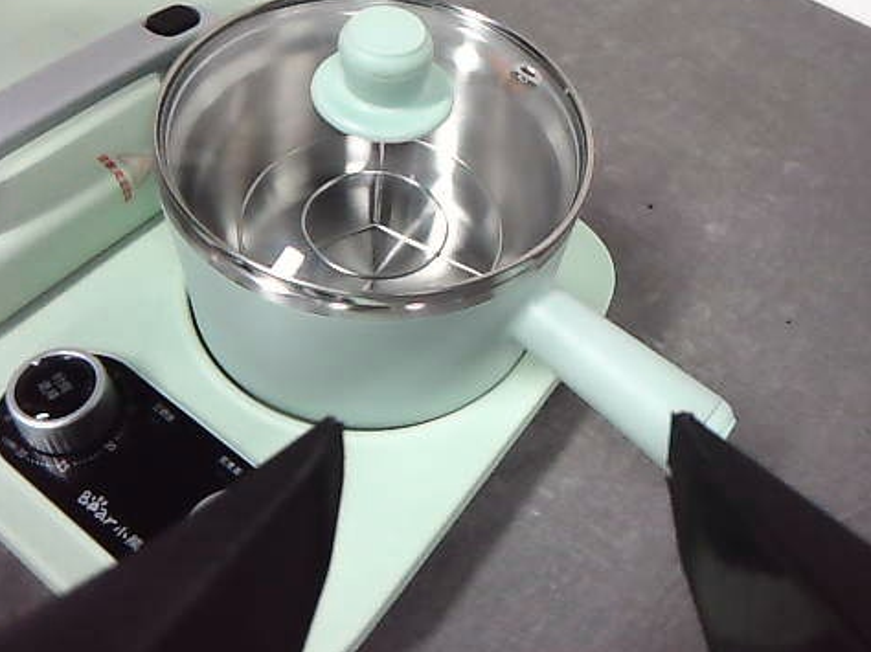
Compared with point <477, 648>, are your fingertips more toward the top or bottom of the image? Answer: top
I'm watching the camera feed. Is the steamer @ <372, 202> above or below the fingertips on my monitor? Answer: above
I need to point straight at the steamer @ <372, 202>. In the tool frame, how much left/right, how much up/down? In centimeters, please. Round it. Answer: left: 5 cm, down: 3 cm
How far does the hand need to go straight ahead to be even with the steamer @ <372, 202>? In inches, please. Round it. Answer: 8 in
